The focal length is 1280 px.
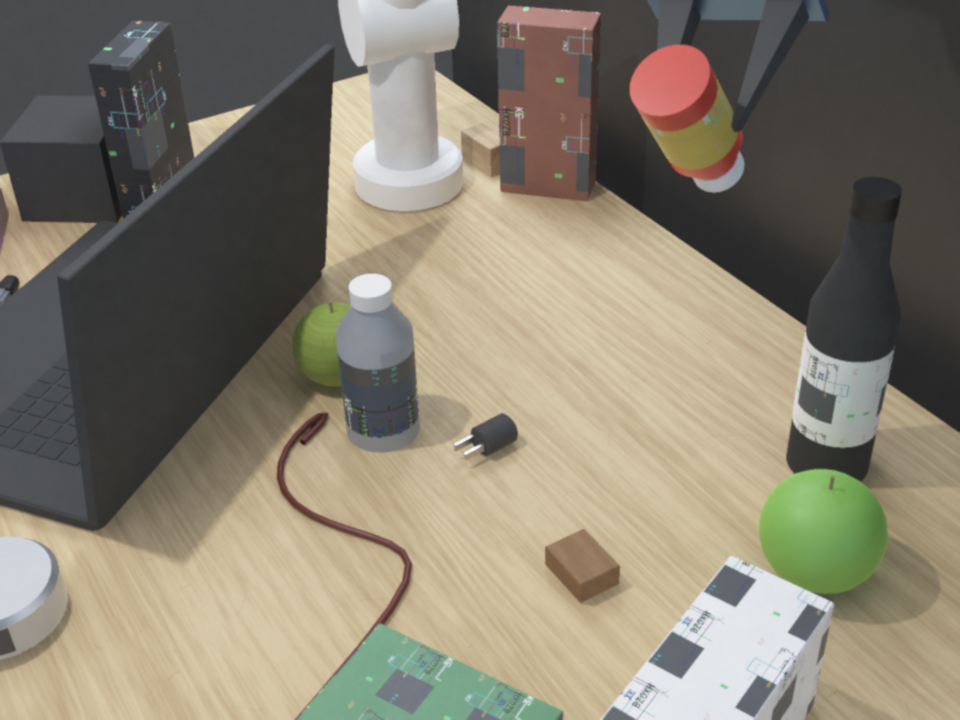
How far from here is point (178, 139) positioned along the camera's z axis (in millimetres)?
1252

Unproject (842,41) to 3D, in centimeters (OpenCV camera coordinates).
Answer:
(28.6, -25.1, 101.0)

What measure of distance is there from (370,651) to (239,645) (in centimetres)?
11.9

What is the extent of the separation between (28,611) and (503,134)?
2.131 feet

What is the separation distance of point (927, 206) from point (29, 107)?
84.4cm

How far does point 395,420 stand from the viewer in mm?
956

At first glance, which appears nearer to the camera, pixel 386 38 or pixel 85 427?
pixel 85 427

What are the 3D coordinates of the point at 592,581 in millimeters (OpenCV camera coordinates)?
(74, 145, 840)

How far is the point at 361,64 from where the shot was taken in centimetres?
117.4

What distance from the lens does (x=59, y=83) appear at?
10.309 ft

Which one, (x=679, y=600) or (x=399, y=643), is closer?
(x=399, y=643)

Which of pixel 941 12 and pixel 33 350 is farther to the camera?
pixel 33 350

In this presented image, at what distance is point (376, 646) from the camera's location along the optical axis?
0.752 meters

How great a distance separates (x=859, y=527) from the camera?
0.804 meters

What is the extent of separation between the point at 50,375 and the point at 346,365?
0.273 metres

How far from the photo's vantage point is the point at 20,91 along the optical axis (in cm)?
311.2

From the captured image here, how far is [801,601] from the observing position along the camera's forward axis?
72.2 centimetres

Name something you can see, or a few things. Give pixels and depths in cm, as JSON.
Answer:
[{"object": "box", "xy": [548, 101], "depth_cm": 120.6}]
